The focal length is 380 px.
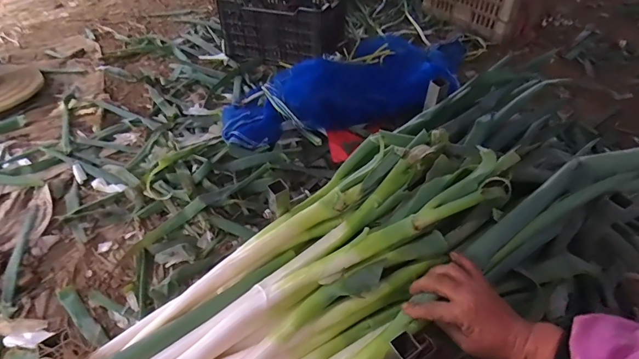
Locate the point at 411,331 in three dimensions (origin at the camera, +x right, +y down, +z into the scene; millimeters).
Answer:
(113, 187, 472)

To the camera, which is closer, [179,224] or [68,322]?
[68,322]

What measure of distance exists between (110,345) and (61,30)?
6.422 ft

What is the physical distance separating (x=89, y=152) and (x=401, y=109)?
100.9 cm

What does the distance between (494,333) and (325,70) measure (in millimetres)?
1074

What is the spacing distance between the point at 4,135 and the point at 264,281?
125.2cm

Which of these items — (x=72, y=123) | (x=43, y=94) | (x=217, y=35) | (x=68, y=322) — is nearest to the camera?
(x=68, y=322)

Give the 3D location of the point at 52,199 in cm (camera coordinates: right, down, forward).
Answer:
(-75.4, 5.7, 108.7)

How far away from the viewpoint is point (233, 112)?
52.05 inches

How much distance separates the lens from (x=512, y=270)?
0.508 meters

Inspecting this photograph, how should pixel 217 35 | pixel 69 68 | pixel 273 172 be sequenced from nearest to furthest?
1. pixel 273 172
2. pixel 69 68
3. pixel 217 35

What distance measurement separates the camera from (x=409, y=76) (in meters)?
1.397

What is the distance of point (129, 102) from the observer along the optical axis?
1455 mm

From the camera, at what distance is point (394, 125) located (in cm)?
127.2

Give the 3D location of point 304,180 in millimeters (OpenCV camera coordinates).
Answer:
(-43, 2, 1142)

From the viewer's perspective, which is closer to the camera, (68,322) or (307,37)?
(68,322)

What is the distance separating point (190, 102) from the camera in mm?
1439

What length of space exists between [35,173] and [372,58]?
1.185 metres

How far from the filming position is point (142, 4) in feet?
7.122

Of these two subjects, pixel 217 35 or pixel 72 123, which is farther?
pixel 217 35

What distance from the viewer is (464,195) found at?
1.722 feet

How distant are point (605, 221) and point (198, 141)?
1.058 m

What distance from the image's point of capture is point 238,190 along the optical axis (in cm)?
108.9
